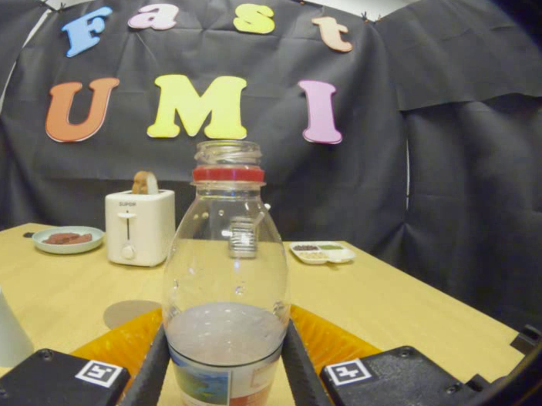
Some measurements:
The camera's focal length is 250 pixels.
1. Locate a white toaster with one point.
(x=139, y=227)
2. Locate the wooden table and estimate the distance from the camera (centimeters).
(x=402, y=300), 38.3 cm
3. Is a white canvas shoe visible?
No
4. Which of these two is further from the camera: point (x=72, y=347), point (x=52, y=129)?
point (x=52, y=129)
5. Could you estimate how far point (x=10, y=209) is from the camera? Answer in centimeters. Digits only.
60.6
